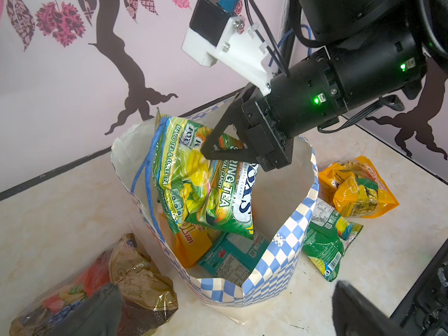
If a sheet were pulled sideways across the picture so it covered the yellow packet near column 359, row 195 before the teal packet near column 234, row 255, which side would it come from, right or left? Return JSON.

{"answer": "right"}

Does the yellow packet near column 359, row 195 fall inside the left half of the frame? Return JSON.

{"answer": "no"}

